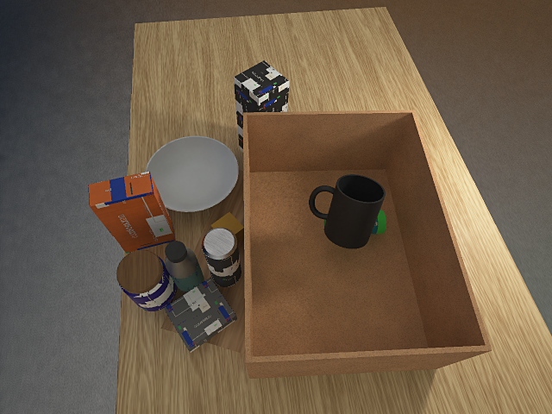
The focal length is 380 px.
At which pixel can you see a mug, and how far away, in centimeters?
(348,212), 58.3 centimeters

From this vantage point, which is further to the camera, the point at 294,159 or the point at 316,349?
the point at 294,159

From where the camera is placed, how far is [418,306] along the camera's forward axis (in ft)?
2.14

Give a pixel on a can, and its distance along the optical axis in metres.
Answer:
(222, 256), 0.549 metres

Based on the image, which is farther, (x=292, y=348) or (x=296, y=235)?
(x=296, y=235)

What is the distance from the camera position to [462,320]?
0.51 m

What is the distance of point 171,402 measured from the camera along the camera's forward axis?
57.1cm

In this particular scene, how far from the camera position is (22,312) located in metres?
1.31

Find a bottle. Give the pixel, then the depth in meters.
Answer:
[183, 266], 0.565 meters

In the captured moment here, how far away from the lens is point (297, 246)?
0.70 m

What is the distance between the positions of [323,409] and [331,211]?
0.30m

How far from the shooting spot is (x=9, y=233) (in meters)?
1.47

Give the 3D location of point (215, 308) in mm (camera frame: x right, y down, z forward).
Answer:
(-100, 166, 616)

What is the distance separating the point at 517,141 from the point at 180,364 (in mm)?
1837

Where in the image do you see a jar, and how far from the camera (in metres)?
[146, 280], 0.556 metres

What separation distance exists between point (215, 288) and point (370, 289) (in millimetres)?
271

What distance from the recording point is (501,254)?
71.2 centimetres

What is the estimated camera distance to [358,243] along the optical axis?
24.36 inches

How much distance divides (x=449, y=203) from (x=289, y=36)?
1.997 ft

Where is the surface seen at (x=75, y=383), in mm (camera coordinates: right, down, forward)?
(-643, 565, 1208)

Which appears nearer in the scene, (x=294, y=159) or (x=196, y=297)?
(x=196, y=297)
